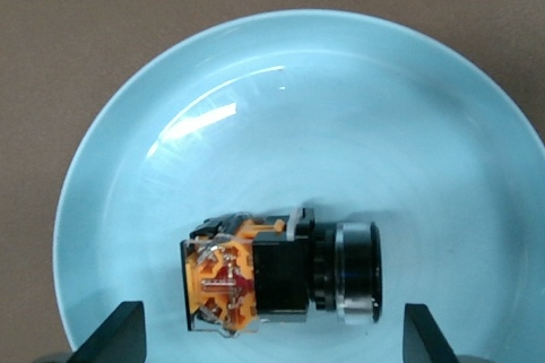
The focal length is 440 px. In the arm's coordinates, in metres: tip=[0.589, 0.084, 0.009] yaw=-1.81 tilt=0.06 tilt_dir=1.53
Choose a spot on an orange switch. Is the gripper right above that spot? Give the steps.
Orange switch: pixel (276, 276)
Where the gripper would land: (277, 315)
Error right in the image ≈ 0.003 m
Error up in the image ≈ 0.026 m
Image right, in the arm's axes = (cos(yaw), sin(yaw)) = (cos(-1.81), sin(-1.81)) = (-0.237, -0.972)
Image up, in the arm's axes = (-sin(yaw), cos(yaw)) = (0.972, -0.237)
Move = error right × image right + error up × image up = 0.003 × (-0.237, -0.972) + 0.026 × (0.972, -0.237) = (0.025, -0.009) m
Target = tip + move = (0.589, 0.084) + (0.025, -0.009) = (0.614, 0.075) m
Length of the move = √(0.025² + (-0.009)²) = 0.027 m
Lined up (within 0.02 m)? 0.027 ≥ 0.02, so no
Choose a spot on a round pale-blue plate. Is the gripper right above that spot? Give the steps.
Round pale-blue plate: pixel (457, 157)
Where the gripper would land: (277, 315)
Error right in the image ≈ 0.067 m
Error up in the image ≈ 0.063 m
Image right, in the arm's axes = (cos(yaw), sin(yaw)) = (cos(-1.81), sin(-1.81)) = (-0.237, -0.972)
Image up, in the arm's axes = (-sin(yaw), cos(yaw)) = (0.972, -0.237)
Move = error right × image right + error up × image up = 0.067 × (-0.237, -0.972) + 0.063 × (0.972, -0.237) = (0.045, -0.080) m
Target = tip + move = (0.589, 0.084) + (0.045, -0.080) = (0.634, 0.004) m
Length of the move = √(0.045² + (-0.080)²) = 0.092 m
Lined up (within 0.02 m)? 0.092 ≥ 0.02, so no
